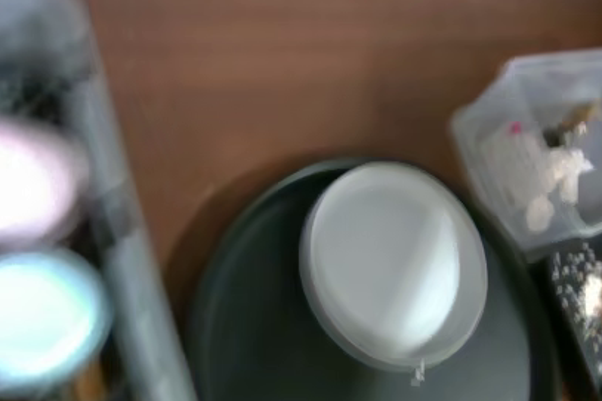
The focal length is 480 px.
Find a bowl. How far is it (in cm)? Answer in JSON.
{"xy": [394, 268], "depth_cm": 45.2}
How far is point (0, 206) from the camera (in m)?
0.230
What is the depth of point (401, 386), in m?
0.423
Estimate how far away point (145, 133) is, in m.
0.386
